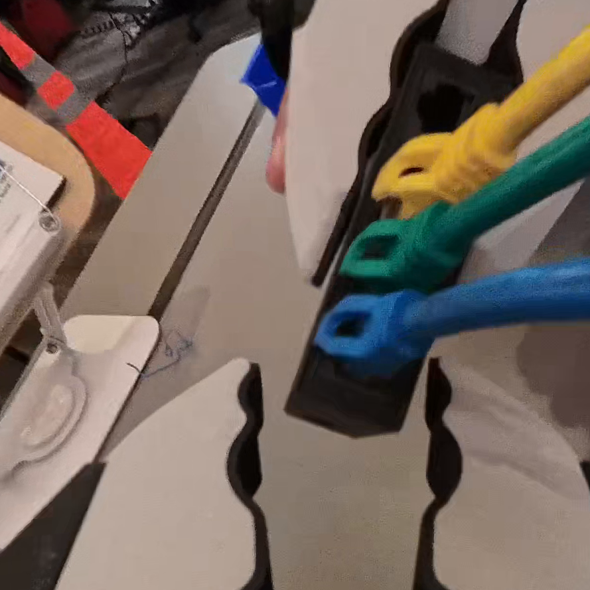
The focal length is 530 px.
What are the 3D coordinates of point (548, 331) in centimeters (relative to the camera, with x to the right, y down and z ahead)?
(14.4, 2.3, 29.1)

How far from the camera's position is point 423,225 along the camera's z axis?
0.086m

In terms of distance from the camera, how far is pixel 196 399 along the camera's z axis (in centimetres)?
10.9

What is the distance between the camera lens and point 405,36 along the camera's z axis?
0.444 feet

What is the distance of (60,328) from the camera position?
0.508 meters

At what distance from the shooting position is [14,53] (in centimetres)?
182.6

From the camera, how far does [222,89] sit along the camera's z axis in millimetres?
755

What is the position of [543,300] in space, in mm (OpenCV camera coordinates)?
(25, 1, 52)

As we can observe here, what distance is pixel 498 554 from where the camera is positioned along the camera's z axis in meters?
0.067

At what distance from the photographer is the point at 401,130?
0.402 ft

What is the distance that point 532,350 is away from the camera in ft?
0.948
